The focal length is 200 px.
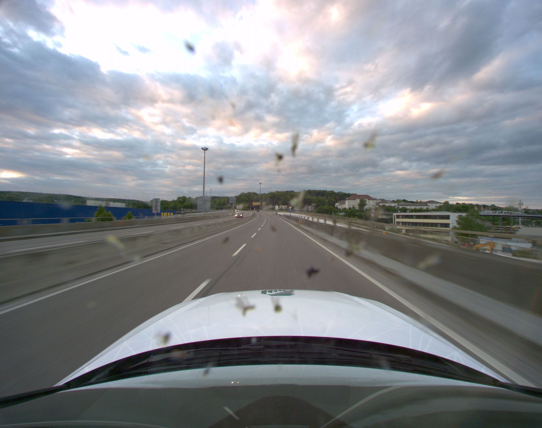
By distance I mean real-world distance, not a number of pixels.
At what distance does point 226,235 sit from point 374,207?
82.7 feet

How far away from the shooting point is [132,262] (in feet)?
21.8

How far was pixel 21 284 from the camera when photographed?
165 inches

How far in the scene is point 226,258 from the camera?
23.1 feet

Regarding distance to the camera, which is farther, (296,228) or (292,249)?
(296,228)

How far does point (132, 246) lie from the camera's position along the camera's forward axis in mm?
7931

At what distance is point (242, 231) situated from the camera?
1789 cm

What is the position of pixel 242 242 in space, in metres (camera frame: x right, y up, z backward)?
(-1.75, -1.58, -10.84)

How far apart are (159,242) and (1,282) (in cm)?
555

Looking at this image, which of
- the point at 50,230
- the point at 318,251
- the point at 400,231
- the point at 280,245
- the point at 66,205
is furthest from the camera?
the point at 66,205

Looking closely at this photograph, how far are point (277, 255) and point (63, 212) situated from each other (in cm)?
7340

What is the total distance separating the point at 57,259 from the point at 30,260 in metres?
0.61

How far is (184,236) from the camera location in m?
12.4

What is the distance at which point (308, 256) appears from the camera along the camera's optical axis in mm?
7152

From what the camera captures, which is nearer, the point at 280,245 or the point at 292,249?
the point at 292,249

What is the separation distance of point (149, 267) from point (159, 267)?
0.27m

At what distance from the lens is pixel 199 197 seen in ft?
165

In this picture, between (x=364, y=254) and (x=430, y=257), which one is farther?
(x=364, y=254)

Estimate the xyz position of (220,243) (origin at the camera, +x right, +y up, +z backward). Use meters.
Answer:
(-2.81, -1.60, -10.56)

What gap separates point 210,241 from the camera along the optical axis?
38.0 feet

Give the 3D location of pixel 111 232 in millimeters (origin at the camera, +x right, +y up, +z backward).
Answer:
(-13100, -1536, -16277)

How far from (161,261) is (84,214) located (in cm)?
7606

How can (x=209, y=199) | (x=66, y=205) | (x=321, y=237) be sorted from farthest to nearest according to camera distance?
(x=66, y=205), (x=209, y=199), (x=321, y=237)
